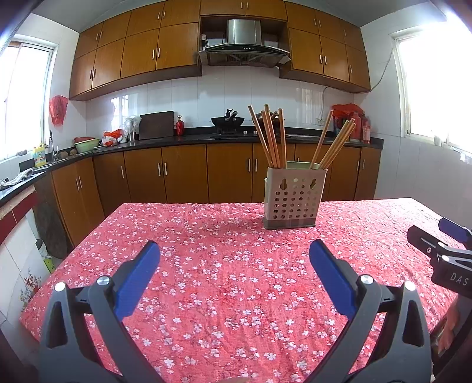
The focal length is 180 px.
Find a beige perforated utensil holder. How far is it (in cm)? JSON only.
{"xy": [294, 189], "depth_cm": 36.7}
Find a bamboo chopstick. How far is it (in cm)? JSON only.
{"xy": [264, 117], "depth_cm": 28.2}
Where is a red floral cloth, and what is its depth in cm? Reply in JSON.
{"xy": [235, 299], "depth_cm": 22.2}
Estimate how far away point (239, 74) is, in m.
1.704
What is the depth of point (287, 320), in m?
0.182
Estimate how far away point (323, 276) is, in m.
0.088
